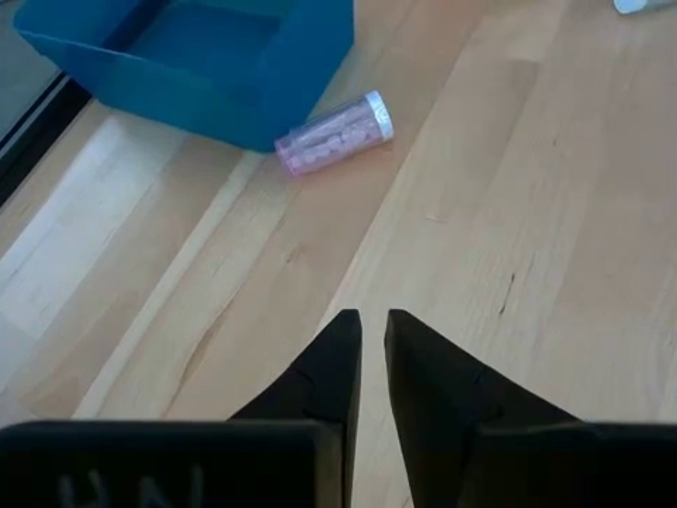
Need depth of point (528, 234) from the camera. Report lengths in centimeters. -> 21.9 centimeters
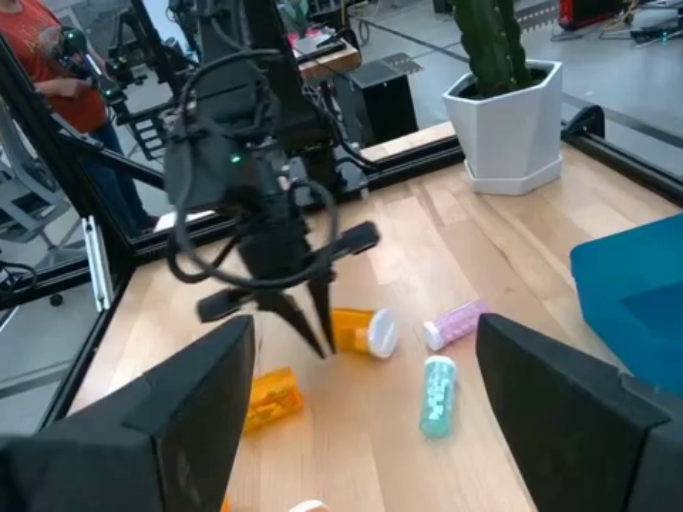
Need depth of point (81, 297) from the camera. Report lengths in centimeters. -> 257.2 centimeters
